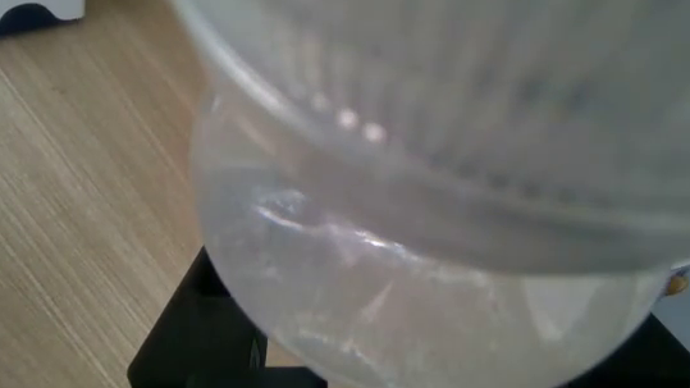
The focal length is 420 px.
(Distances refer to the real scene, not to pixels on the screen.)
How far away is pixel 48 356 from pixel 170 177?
168mm

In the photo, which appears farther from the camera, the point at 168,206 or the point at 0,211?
the point at 168,206

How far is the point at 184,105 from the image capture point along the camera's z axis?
0.426 m

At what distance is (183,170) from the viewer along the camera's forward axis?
1.293 ft

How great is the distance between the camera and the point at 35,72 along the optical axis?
1.161 feet

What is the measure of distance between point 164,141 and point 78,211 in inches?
4.00

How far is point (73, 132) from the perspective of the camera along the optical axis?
1.151 feet

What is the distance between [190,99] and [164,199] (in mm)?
122

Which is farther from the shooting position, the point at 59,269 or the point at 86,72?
the point at 86,72

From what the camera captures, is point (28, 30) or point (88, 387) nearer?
point (88, 387)

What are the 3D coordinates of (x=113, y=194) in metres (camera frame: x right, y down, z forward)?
(-0.194, 0.000, 0.347)

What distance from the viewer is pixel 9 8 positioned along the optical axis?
0.329 metres

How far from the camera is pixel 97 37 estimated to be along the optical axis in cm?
40.4

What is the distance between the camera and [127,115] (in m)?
0.385

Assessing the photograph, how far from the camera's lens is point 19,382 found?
26.5 centimetres

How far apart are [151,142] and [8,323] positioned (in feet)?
0.593

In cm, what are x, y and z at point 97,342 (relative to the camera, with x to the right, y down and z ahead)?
(-17.7, 10.6, 29.7)

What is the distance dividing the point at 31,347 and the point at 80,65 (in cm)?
24.8

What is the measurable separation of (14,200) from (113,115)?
0.110 m

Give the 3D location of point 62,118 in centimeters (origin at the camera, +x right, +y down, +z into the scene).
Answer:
(-24.1, -6.5, 35.1)

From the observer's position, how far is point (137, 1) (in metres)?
0.451
